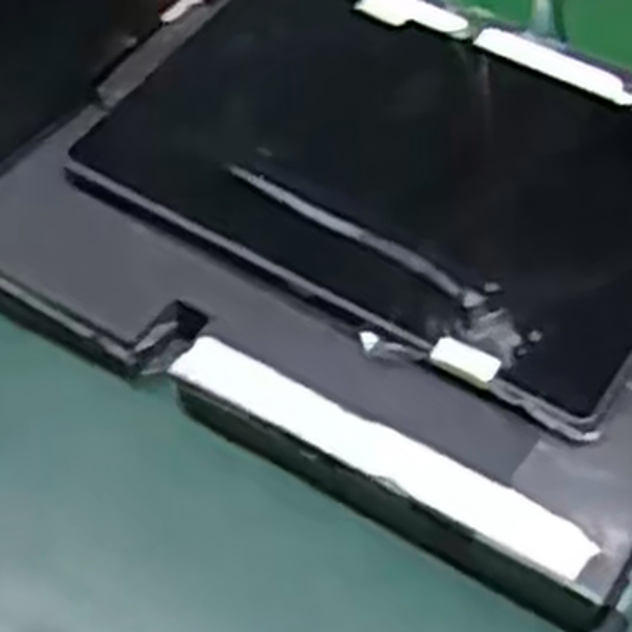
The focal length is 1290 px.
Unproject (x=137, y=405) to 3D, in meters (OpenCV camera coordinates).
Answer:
(-0.074, 0.037, 0.533)

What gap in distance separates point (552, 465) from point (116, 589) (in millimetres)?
168

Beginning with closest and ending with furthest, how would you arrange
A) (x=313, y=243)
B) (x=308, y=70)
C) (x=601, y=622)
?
(x=601, y=622) → (x=313, y=243) → (x=308, y=70)

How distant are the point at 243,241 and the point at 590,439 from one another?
0.542ft

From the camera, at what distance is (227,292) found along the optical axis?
1.736ft

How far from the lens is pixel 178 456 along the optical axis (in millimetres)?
516

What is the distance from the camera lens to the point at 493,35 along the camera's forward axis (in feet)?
1.989

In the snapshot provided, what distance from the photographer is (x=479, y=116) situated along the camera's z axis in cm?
74.0

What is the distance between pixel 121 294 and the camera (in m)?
0.531

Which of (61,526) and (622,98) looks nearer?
(61,526)

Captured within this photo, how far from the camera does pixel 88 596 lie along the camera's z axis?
475 millimetres

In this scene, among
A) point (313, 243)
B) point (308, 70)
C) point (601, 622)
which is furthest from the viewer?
point (308, 70)

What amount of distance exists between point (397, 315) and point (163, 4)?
206 mm

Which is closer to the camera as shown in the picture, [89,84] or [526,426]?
[526,426]

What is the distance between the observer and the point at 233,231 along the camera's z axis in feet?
1.793

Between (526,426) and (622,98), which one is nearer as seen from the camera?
(526,426)

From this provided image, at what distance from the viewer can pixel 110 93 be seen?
583 mm

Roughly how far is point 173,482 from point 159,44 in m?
0.214

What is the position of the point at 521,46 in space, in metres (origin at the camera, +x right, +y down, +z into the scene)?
(0.097, -0.127, 0.603)

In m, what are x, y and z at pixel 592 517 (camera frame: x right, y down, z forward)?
(0.101, 0.073, 0.474)

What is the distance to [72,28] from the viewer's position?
1.890 feet

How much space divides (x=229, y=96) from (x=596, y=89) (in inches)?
6.65

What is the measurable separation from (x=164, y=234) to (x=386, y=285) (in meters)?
0.099
